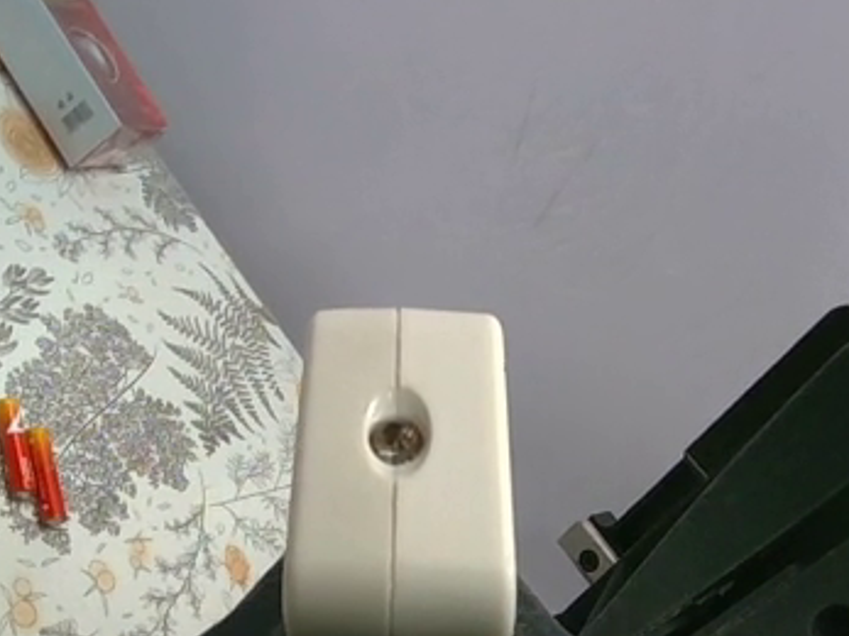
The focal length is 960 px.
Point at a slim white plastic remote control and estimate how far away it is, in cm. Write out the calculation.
Location: (397, 590)
Endpoints: (285, 616), (515, 616)
Apparent span = 515 - 285 = 230 px
Physical span ≈ 1.9 cm
Distance = focal length * physical span / apparent span = 960 * 1.9 / 230 = 7.9 cm
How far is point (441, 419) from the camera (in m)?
0.09
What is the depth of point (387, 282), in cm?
67.2
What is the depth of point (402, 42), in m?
0.60
